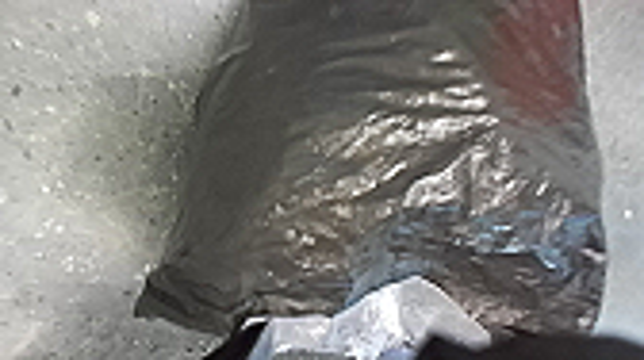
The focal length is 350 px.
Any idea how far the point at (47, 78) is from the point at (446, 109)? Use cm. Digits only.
26.6
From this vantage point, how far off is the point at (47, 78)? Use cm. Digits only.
24.2
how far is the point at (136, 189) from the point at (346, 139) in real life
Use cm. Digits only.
22.6
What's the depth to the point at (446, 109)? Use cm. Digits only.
13.4
